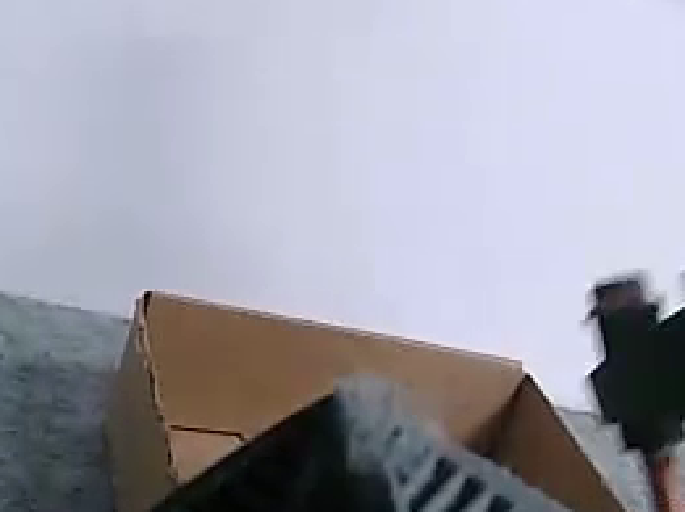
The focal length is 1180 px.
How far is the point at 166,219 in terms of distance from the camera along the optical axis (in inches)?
18.88

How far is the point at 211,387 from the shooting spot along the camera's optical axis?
415 millimetres

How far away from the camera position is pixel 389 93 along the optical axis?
47.8 centimetres

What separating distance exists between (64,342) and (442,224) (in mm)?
164

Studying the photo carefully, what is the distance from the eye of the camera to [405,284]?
20.33 inches

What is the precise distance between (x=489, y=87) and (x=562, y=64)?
3.3cm

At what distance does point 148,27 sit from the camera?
447 mm

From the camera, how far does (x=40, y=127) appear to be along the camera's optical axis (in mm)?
453

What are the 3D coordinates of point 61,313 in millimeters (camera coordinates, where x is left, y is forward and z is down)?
(109, 469, 22)

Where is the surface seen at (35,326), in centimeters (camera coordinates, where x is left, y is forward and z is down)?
(11.5, 45.4, 2.7)

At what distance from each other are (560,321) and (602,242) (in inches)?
1.65

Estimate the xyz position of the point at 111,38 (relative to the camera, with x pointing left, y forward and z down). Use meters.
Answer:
(0.085, 0.445, -0.081)

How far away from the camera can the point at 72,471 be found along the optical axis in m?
0.380

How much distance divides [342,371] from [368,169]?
10.3 centimetres

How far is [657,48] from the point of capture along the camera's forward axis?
1.625 feet

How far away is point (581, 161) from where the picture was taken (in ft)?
1.675

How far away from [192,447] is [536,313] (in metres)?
0.194

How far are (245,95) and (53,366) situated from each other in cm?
12.6
